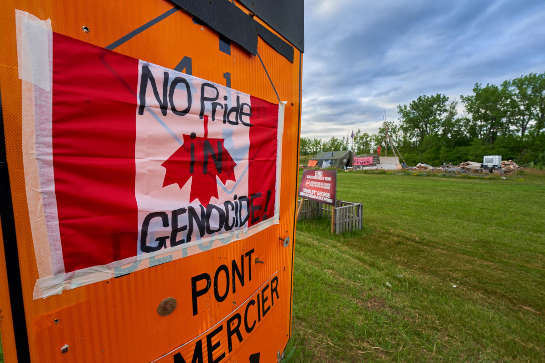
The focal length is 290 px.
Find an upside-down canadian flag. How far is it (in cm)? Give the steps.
Location: (145, 159)
Endpoints: (23, 141), (278, 172)
Apparent size = √((278 − 23)² + (172 − 141)²) = 257 px
Real size ≈ 128.8 cm
Distance from the camera = focal length × real size / apparent size = 290 × 128.8 / 257 = 145.3 cm
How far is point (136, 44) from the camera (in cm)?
144.1
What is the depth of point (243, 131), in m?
2.005
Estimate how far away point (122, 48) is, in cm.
139.0
